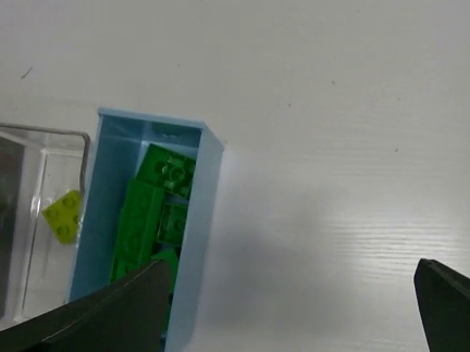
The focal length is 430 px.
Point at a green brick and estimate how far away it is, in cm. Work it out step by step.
Location: (169, 170)
Edge pixels: (162, 187), (175, 152)
Size in pixels = sqrt((175 - 162)**2 + (187 - 152)**2) = 37 px
Actual size ~ 2.9 cm
Depth = focal length * actual size / size in pixels = 430 * 2.9 / 37 = 33.7 cm
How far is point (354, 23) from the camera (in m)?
0.367
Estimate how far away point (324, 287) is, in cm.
35.2
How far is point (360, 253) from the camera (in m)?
0.354
